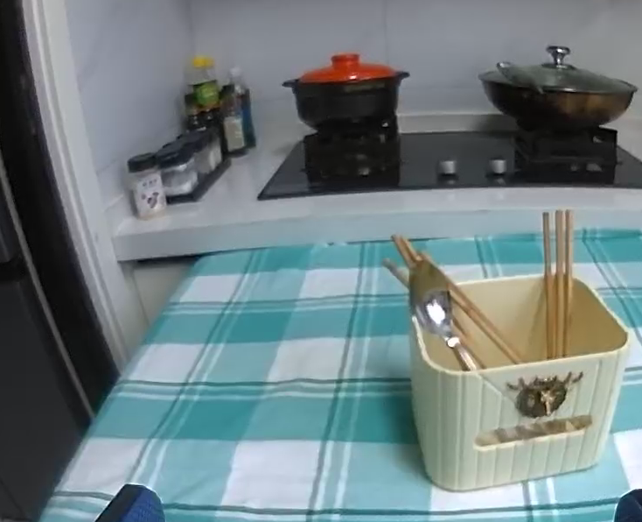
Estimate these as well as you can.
(1) Need to know the nearer one: the cream ribbed utensil holder at (518, 411) or the metal spoon at (436, 319). Answer in a sentence.
Solution: The cream ribbed utensil holder is closest.
(2) Does the gap between the lens and the orange-lidded pot at (345, 88) exceed 57 cm? Return a boolean.
Solution: true
(3) Estimate the depth separation of the lidded wok at (557, 95) relative to the spot at (499, 315). Use cm. A rough figure will do. Answer in a sentence.
Solution: My estimate is 39 cm.
(4) Is the spot at (272, 497) out past 30 cm from the camera? Return a boolean.
Solution: true
(5) What's the range from the camera to the spot at (559, 17) in cm? A rough figure will do. Answer in a sentence.
Solution: It's roughly 114 cm from the lens.
